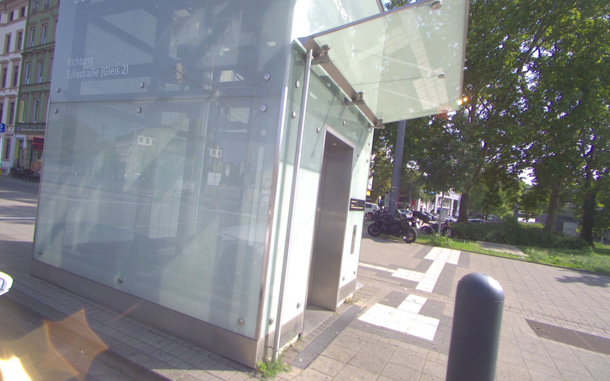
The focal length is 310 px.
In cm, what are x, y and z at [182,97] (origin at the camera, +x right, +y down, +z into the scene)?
(-113, -89, 287)

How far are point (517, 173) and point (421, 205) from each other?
49890mm

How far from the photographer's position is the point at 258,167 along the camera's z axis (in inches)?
99.8

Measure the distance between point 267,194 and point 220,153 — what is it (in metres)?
0.57

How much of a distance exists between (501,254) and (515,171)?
20.0 metres

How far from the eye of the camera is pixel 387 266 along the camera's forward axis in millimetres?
7654

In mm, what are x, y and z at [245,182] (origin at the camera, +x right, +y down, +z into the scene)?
(-503, -131, 2573)

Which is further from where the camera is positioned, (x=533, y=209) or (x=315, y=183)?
(x=533, y=209)

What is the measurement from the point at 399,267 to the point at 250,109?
247 inches

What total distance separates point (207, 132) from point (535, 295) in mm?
7171

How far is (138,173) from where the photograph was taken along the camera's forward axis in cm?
311

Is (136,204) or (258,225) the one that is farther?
(136,204)

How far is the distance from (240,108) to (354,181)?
6.60 ft

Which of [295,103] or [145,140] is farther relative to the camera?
[145,140]

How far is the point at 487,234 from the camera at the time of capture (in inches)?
811

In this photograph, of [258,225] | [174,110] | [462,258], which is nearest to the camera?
[258,225]

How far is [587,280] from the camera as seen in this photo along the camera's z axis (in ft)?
28.3

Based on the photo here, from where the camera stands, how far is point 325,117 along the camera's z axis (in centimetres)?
317

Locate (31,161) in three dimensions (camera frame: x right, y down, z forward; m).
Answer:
(-25.34, -3.30, 28.91)

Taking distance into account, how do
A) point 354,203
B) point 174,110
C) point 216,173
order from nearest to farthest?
point 216,173
point 174,110
point 354,203

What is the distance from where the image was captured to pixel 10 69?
31.1 m

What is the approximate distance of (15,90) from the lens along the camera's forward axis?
30.1 meters

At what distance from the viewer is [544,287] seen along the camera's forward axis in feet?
23.9
